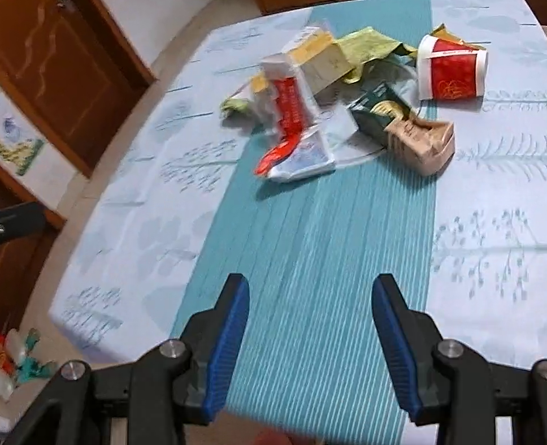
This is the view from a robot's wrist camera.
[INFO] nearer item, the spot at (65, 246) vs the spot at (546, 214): the spot at (546, 214)
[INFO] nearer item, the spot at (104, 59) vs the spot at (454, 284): the spot at (454, 284)
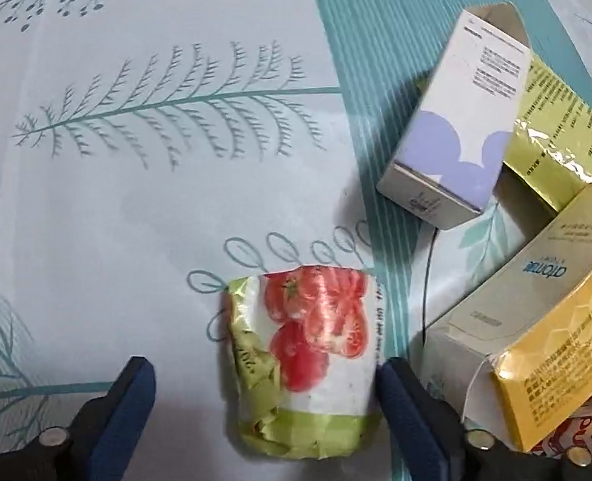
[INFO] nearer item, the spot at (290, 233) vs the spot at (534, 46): the spot at (290, 233)
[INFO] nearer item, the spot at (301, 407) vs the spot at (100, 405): the spot at (100, 405)
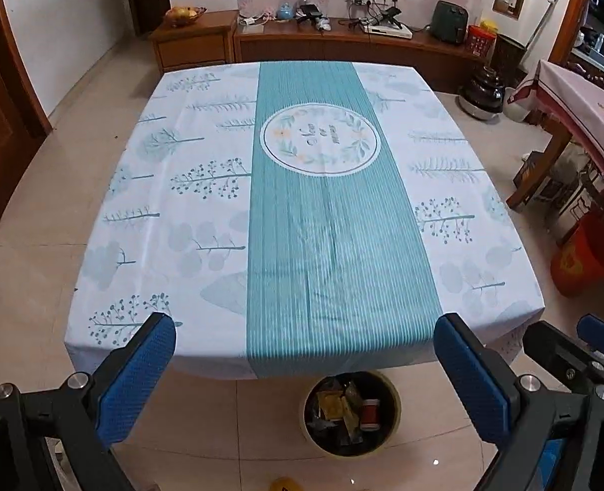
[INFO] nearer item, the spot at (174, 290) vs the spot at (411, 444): the spot at (174, 290)
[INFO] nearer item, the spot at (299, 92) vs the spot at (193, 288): the spot at (193, 288)
